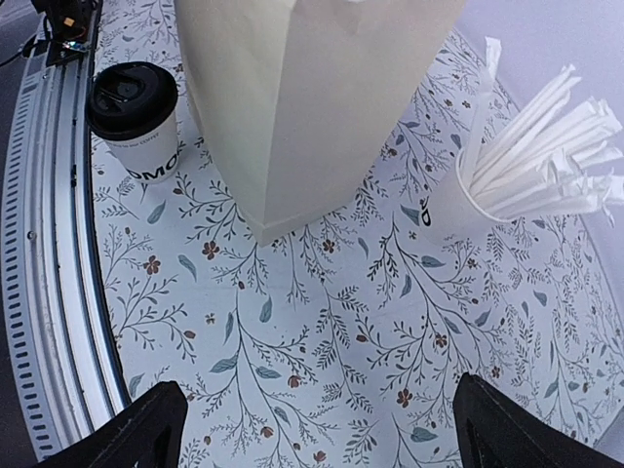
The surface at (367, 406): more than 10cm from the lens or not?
Yep
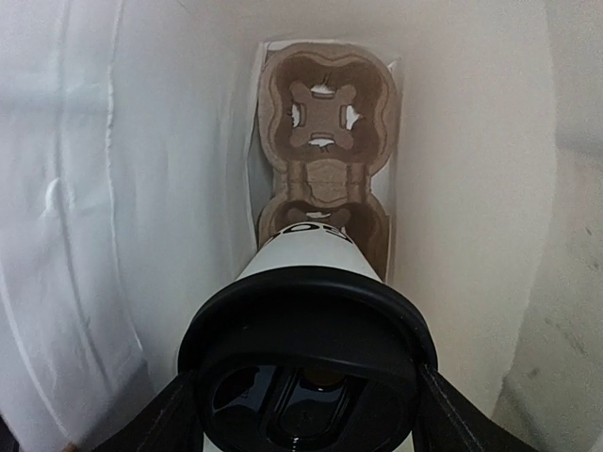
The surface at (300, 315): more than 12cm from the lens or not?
Nope
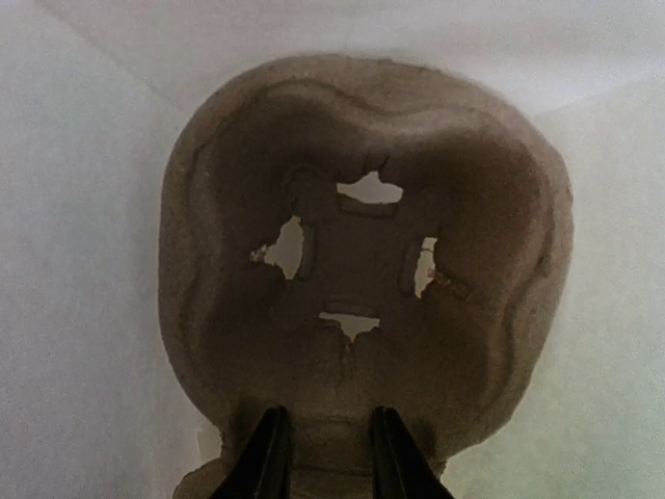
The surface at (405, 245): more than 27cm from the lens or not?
Nope
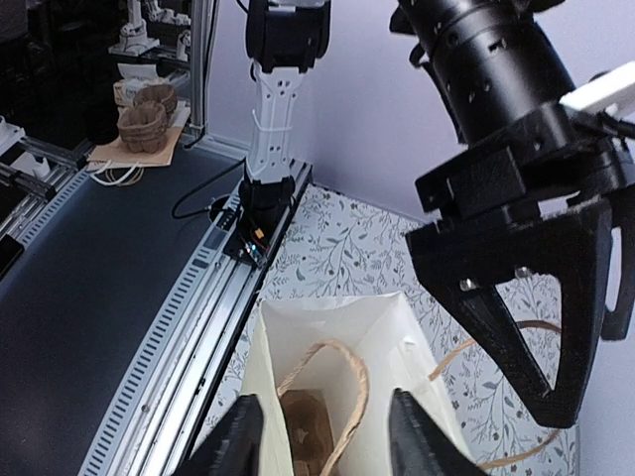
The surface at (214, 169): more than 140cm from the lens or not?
Nope
